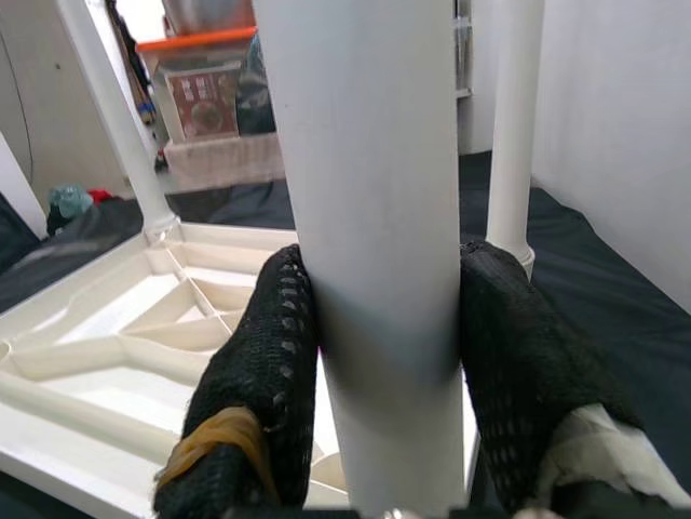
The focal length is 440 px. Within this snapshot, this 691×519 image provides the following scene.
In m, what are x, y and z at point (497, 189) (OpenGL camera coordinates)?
(0.148, 0.065, -0.420)

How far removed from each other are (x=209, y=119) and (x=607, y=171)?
0.927 metres

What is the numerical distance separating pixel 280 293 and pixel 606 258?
49.8 centimetres

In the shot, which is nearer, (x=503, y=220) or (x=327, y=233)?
(x=327, y=233)

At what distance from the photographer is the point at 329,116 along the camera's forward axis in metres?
0.069

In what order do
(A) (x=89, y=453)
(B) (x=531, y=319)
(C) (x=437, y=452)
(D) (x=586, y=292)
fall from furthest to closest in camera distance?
(D) (x=586, y=292) → (A) (x=89, y=453) → (C) (x=437, y=452) → (B) (x=531, y=319)

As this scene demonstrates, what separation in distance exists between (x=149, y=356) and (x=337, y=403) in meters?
0.350

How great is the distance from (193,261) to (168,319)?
130 mm

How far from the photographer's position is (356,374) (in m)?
0.086

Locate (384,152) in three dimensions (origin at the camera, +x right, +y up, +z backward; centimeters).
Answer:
(0.6, 1.7, -6.9)

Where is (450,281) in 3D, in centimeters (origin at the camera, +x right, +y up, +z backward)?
(2.0, -0.5, -8.0)

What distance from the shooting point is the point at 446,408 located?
87 mm

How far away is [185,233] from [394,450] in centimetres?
56.6

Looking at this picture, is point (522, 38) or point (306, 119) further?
point (522, 38)

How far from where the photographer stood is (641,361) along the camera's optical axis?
33.7 cm

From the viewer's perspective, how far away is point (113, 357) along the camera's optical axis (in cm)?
39.7

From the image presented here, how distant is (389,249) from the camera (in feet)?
0.241

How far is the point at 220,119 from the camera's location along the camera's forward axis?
1.116 m

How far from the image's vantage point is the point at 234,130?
1128 mm

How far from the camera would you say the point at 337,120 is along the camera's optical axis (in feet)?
0.225

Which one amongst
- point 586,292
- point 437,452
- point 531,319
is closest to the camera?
point 531,319

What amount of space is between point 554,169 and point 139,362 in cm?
59.8

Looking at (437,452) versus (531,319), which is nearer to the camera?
(531,319)
